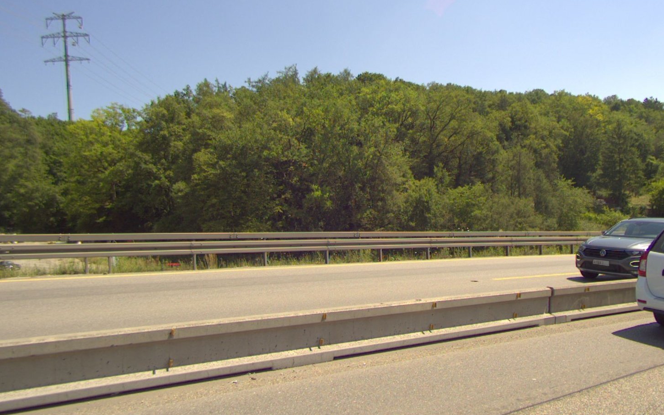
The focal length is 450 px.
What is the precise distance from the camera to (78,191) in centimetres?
7940

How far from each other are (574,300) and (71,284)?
29.0 feet

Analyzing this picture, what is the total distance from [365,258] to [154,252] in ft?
20.1

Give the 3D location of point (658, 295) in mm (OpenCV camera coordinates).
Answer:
(3882, 1004, 5260)

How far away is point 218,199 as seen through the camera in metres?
62.0

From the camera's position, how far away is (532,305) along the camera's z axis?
6347 millimetres

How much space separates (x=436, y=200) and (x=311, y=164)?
727 inches

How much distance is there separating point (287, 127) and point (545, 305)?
56.8 metres

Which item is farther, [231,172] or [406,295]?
[231,172]

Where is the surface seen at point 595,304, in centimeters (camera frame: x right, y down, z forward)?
(416, 147, 700)

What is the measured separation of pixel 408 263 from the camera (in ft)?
42.3

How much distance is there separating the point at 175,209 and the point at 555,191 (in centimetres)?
6103

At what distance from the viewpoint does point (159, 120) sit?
247 ft

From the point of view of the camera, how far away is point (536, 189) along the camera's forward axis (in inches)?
2748

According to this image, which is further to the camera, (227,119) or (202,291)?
(227,119)

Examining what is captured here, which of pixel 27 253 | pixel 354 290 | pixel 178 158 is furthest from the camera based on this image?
pixel 178 158

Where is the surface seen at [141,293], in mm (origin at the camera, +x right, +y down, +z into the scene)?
(-3322, 1444, 7867)

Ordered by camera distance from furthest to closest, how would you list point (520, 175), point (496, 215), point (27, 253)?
point (520, 175) → point (496, 215) → point (27, 253)

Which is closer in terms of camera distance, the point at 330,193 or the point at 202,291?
the point at 202,291

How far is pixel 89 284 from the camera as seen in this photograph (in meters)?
8.49

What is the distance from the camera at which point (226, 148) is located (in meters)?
66.2

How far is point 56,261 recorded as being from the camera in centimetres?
1085

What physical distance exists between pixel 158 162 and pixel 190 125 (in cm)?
961
